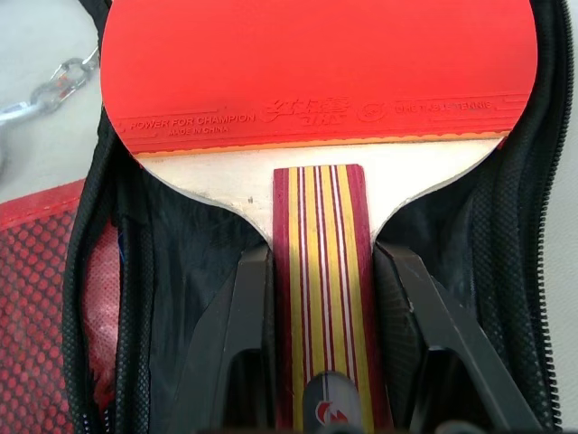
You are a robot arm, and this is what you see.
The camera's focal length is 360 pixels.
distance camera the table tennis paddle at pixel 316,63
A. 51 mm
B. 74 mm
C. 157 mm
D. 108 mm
D
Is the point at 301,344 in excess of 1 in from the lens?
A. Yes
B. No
A
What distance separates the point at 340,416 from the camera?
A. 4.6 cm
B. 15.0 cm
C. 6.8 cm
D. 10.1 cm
C
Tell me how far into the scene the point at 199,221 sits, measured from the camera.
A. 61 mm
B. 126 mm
B
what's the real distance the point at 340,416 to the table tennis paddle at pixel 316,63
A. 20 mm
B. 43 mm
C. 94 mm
C
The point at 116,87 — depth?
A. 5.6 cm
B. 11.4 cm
B
